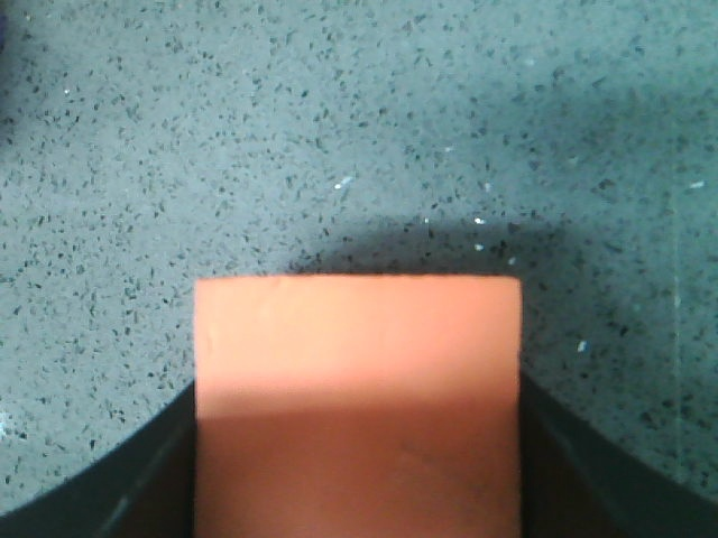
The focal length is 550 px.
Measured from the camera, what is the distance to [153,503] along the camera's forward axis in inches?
2.67

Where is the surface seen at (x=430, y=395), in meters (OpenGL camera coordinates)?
(0.013, -0.024, -0.097)

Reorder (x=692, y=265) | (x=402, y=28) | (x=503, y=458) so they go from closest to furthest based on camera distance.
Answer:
(x=503, y=458) → (x=692, y=265) → (x=402, y=28)

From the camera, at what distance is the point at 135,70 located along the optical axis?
19.3 cm

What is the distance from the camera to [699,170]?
154 mm

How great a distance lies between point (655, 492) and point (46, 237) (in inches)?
7.58

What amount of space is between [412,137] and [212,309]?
96 millimetres

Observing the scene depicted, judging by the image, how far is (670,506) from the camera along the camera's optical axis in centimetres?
6.5

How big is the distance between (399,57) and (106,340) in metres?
0.132

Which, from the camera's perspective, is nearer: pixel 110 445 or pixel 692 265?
pixel 692 265

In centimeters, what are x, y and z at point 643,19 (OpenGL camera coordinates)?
(8.4, 6.9, -16.2)

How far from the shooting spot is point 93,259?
187mm

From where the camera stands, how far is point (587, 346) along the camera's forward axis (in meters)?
0.154

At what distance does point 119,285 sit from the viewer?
0.605ft

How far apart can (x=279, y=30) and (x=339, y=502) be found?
149mm

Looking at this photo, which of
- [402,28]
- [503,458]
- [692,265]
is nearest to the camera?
[503,458]

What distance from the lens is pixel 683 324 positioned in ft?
0.493

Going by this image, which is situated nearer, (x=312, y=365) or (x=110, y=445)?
(x=312, y=365)

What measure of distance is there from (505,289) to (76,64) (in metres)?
0.176

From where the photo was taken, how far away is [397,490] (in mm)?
94

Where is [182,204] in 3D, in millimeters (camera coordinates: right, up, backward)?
(-57, 17, -183)

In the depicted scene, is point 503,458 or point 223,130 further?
point 223,130

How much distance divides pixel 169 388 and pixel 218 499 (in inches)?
4.58
